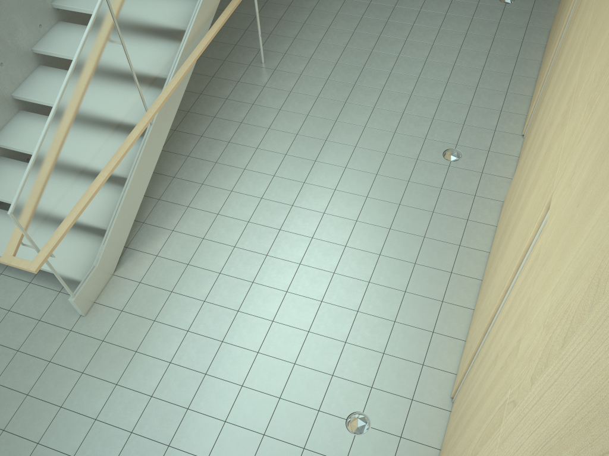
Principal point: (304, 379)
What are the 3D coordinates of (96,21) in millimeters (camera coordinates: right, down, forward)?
(-1476, -2546, 3588)

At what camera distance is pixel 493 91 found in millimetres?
5478

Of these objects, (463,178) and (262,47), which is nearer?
(463,178)

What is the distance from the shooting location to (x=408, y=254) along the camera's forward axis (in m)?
4.52

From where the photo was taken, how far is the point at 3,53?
464cm

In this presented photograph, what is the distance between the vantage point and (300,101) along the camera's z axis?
5567 millimetres

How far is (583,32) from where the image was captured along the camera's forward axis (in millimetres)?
2692

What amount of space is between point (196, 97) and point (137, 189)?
6.15ft

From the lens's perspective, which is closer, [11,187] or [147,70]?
[147,70]

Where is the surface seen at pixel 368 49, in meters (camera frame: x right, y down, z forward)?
(0.75, -3.87, 5.93)

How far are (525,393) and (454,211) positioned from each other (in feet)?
12.3

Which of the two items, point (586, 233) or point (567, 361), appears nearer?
point (567, 361)

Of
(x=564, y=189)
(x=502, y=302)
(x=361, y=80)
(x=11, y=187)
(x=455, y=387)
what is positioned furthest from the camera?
(x=361, y=80)

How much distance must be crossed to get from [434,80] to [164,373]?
175 inches

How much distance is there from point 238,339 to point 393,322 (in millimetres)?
1299

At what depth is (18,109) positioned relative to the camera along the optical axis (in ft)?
16.3

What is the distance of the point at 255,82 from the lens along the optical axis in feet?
18.9

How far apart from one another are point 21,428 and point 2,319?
1.12 metres

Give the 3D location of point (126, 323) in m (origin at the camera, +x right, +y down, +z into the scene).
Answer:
(-1.52, -0.48, 4.33)

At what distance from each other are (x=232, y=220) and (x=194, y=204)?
0.45m

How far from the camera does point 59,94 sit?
348cm

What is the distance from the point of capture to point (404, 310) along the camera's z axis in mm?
4247

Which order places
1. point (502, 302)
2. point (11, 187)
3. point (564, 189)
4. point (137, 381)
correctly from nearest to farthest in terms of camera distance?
point (564, 189), point (502, 302), point (137, 381), point (11, 187)
